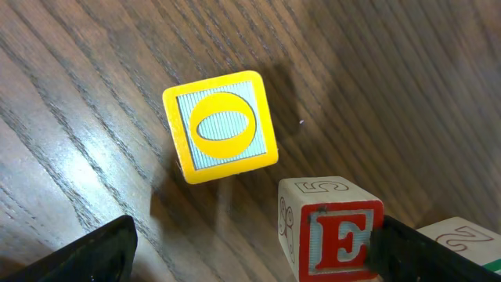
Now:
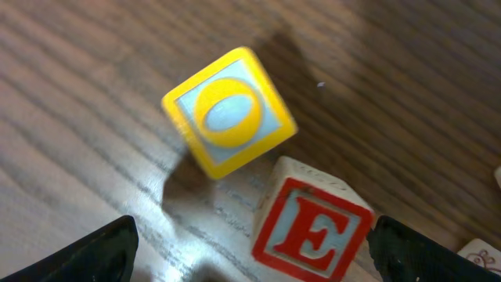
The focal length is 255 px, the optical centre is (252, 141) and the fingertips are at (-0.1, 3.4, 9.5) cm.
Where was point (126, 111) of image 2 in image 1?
[104, 82]
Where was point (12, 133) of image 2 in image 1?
out of view
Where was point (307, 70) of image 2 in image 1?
[294, 106]
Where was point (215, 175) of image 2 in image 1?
[190, 181]
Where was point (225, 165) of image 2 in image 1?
[203, 173]
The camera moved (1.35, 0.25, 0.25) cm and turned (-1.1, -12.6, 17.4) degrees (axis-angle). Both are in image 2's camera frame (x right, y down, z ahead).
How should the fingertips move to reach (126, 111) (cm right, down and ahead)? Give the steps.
In image 1: (104, 82)
Lens distortion: small
Corrected for the turn = (104, 82) rotated by (1.1, 12.6, -17.4) degrees = (160, 118)
Shift in x = 160 - 126 = 34 px
Pixels from centre = 160 - 252 = -92 px
Depth = (focal length * move right - pixels from centre * move ahead) / shift = (255 * 1.35 - (-92) * 0.25) / 34 = (344.25 - (-23)) / 34 = 367.25 / 34 = 10.8 cm
Right of the camera = (x - centre x) * depth / focal length = (126 - 252) * 10.8 / 255 = -5.3 cm
Down from the camera = (y - centre y) * depth / focal length = (111 - 141) * 10.8 / 255 = -1.3 cm
From the fingertips = (right, down, depth) - fingertips = (-5.3, -1.3, 10.8) - (-0.1, 3.4, 9.5) = (-5.2, -4.7, 1.3) cm
Would the fingertips close on that exact spot? no
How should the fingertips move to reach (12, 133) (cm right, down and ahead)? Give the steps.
In image 1: out of view, so can't triangulate
Estimated depth ≈ 11.0 cm
Right of the camera ≈ -10.5 cm
Down from the camera ≈ -0.3 cm
From the fingertips = (right, down, depth) - fingertips = (-10.5, -0.3, 11.0) - (-0.1, 3.4, 9.5) = (-10.4, -3.7, 1.5) cm
Would the fingertips close on that exact spot? no
